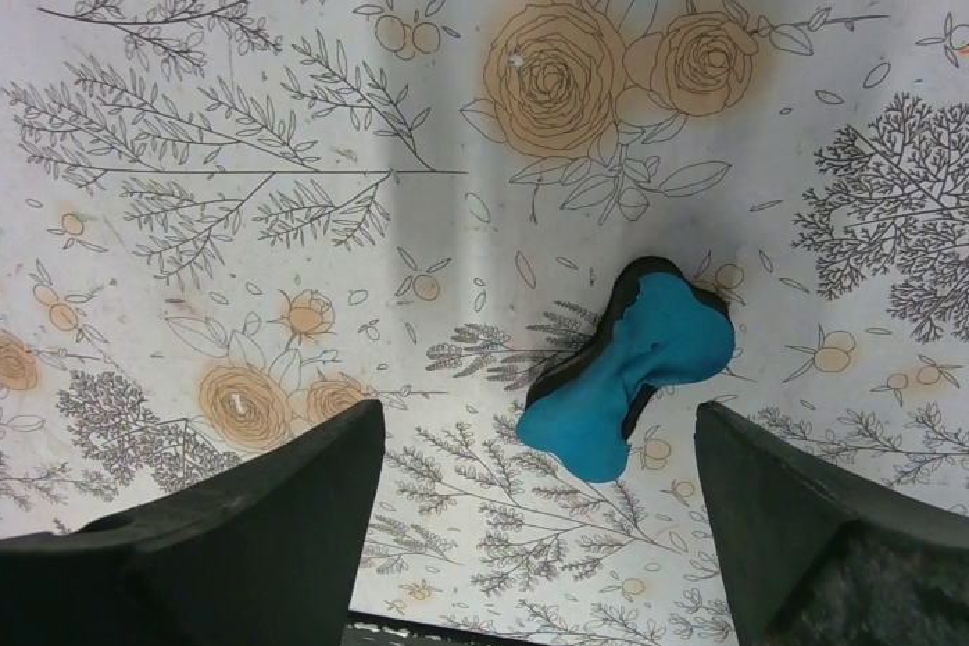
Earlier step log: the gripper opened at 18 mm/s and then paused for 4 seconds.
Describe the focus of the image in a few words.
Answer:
Mostly sharp, slightly grainy.
State whether the spot near (x=628, y=368) appears left or right of the gripper.
Answer:
right
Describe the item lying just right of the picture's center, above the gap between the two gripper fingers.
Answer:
It is a bone-shaped object with a teal-blue top and black sides.
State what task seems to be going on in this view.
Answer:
The gripper appears to be positioned to pick up a single object from a flat surface.
How far into the scene is the spot near (x=628, y=368), counting from the camera, in centimeters?
Answer:
about 17.9 cm
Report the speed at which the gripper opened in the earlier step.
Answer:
The gripper opened at 18 mm/s.
